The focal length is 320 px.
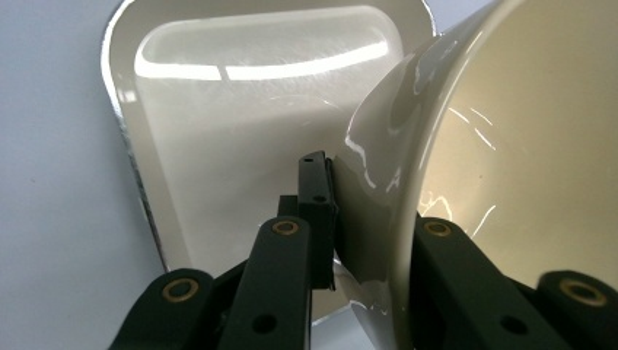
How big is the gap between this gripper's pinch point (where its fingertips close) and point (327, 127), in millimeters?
56

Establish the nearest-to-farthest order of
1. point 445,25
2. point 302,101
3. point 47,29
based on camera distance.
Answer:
1. point 47,29
2. point 302,101
3. point 445,25

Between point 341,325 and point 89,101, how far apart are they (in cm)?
16.4

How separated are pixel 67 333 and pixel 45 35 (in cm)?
11.5

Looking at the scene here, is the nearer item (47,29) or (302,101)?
(47,29)

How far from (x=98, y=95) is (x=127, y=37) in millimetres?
26

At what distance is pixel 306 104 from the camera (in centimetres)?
15.5

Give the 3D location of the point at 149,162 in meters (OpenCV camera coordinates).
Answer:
(-0.065, -0.005, 0.128)

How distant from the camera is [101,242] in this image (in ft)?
0.418

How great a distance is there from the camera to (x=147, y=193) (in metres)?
0.129

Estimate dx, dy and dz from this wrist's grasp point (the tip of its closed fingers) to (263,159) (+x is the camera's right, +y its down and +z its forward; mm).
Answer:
(-31, -9, 37)

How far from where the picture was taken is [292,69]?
0.493 feet

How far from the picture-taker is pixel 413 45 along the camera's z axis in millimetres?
179

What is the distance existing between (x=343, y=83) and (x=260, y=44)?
4.6 centimetres

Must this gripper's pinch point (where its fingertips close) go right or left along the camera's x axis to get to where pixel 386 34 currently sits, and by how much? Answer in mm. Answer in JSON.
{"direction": "right", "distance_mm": 32}

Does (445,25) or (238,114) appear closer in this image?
(238,114)

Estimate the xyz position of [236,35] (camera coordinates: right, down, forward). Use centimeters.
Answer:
(-3.2, -6.1, 13.8)

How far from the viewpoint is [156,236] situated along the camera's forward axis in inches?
5.27

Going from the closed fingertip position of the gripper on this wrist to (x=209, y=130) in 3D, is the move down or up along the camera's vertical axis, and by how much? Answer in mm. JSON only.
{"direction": "up", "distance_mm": 21}

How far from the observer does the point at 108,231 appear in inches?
5.04

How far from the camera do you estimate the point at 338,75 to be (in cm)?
16.1

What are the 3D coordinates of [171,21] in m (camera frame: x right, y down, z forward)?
(-0.055, -0.061, 0.125)

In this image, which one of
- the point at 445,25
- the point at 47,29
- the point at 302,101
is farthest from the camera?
the point at 445,25

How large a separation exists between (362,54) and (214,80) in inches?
3.05

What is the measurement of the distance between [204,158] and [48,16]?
0.242 feet

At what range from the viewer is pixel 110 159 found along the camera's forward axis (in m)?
0.126

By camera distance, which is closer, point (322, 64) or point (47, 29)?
point (47, 29)
